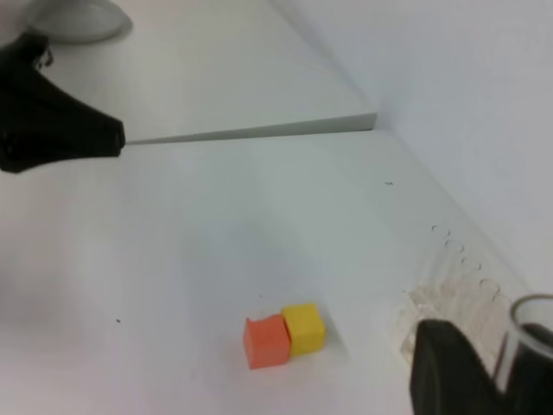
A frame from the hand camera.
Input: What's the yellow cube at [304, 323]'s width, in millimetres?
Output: Roughly 37 millimetres.
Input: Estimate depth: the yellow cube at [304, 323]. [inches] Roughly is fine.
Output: The depth is 21 inches.
